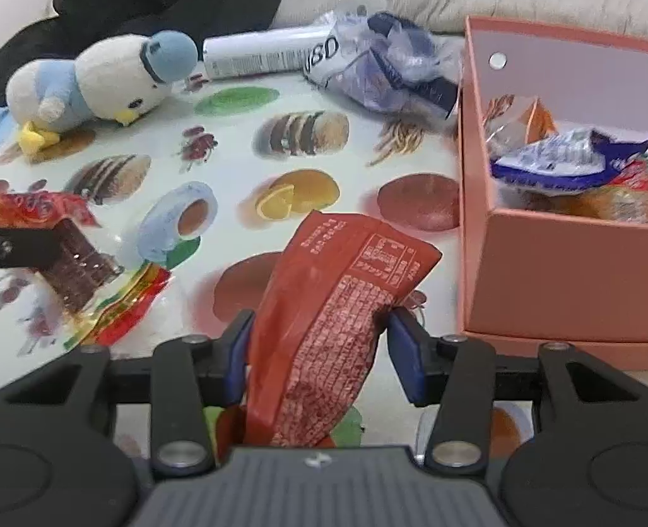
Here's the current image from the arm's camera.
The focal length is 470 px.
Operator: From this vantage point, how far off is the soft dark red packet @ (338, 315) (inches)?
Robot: 5.1 inches
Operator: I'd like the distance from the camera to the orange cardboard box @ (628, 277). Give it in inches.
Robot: 7.8 inches
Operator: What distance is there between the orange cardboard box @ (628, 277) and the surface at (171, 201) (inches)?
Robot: 14.8 inches
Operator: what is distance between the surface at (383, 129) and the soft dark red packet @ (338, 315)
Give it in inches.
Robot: 15.5 inches
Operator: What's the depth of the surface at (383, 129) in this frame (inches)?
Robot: 19.1 inches
